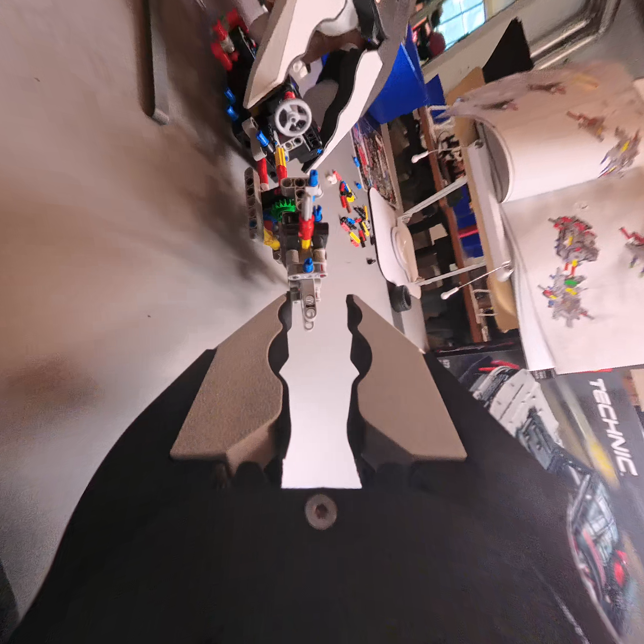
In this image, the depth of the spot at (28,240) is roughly 10.8cm.
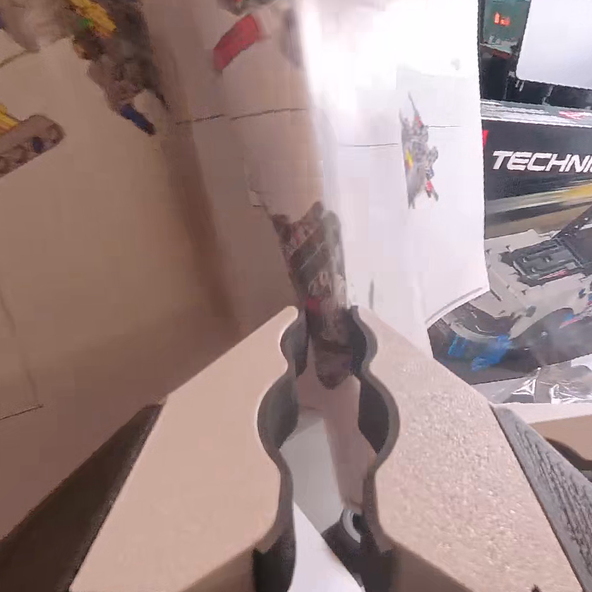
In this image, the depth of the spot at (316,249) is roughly 13.5cm.
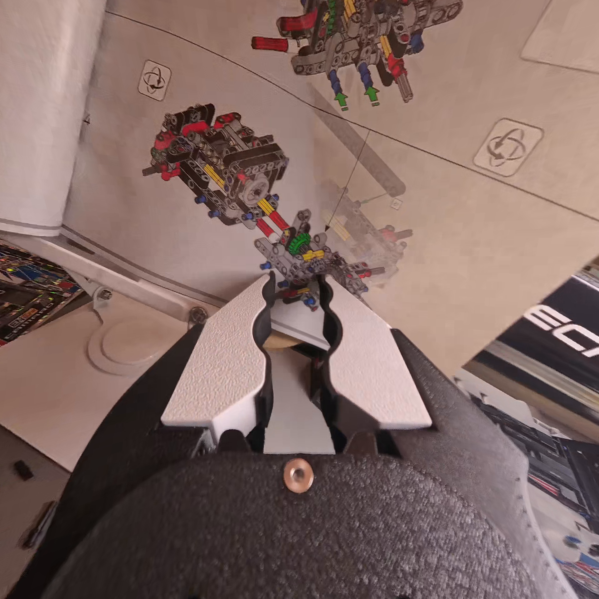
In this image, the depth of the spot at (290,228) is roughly 12.9cm.
